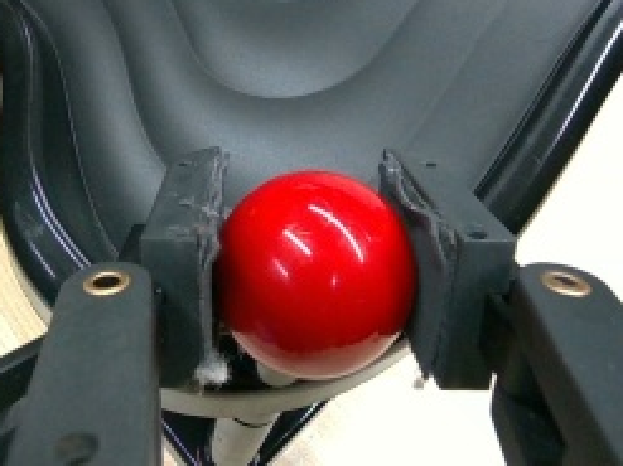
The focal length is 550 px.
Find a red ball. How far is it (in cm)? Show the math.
Pixel: (316, 273)
Endpoints: (315, 172), (315, 379)
Apparent span = 379 − 172 = 207 px
Actual span ≈ 3.2 cm
Depth = focal length × actual span / apparent span = 550 × 3.2 / 207 = 8.5 cm
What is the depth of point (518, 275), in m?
0.073
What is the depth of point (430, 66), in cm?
14.6
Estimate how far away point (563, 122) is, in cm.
12.6
